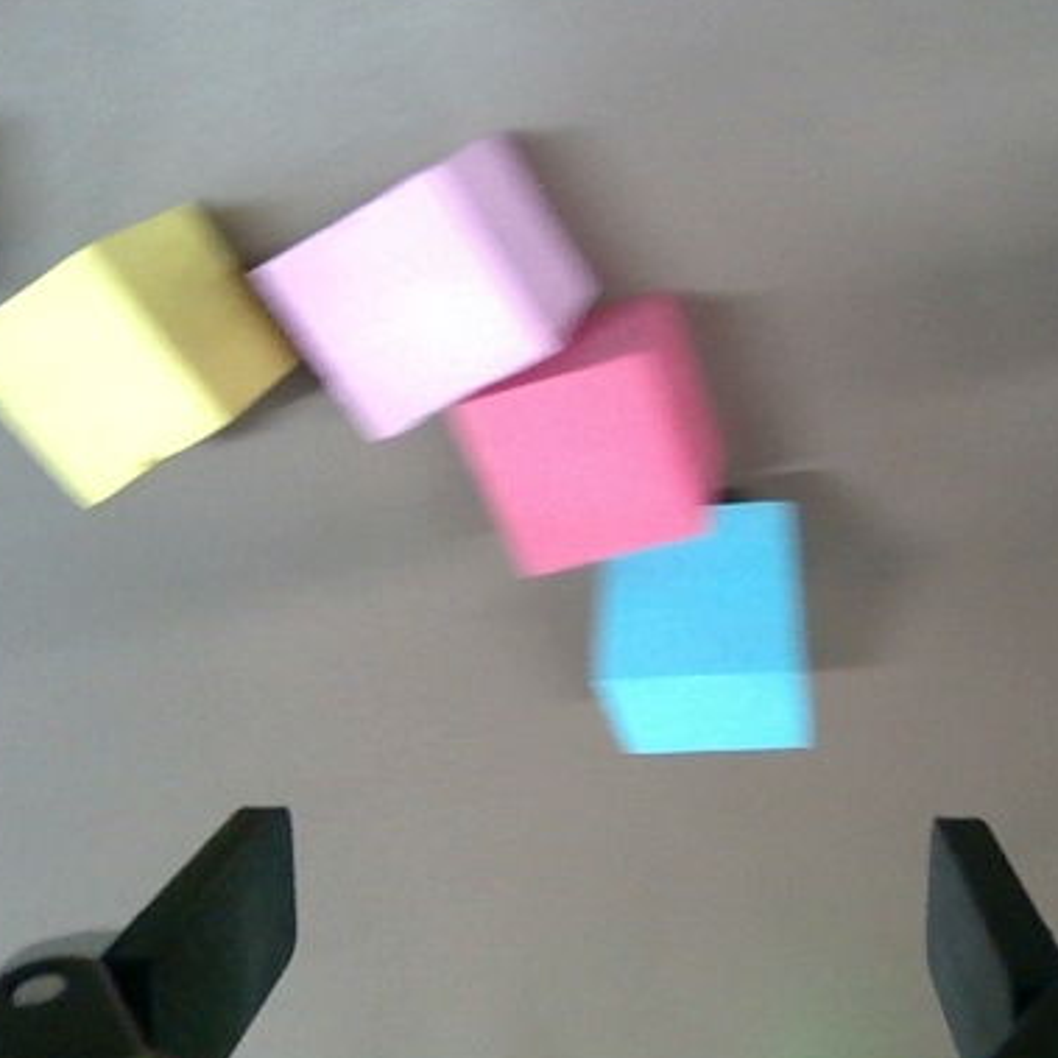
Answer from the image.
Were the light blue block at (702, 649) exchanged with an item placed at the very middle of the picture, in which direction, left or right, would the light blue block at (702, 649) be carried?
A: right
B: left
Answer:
B: left
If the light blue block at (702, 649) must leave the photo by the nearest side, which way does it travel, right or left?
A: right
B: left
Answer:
A: right
